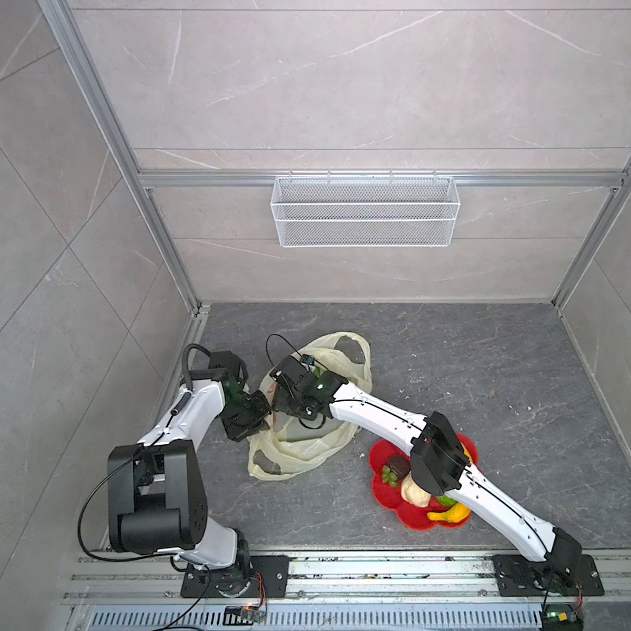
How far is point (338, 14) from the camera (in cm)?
70.1
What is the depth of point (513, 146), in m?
0.888
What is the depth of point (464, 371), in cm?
106.8
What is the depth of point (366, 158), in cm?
90.5
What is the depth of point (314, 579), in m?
0.763
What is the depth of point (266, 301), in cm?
124.7
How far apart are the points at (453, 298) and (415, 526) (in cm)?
71.9
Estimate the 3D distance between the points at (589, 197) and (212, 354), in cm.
99.1
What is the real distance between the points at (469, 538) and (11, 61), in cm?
118.4
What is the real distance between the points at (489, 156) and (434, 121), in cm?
16.6
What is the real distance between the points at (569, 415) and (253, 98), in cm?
105.2
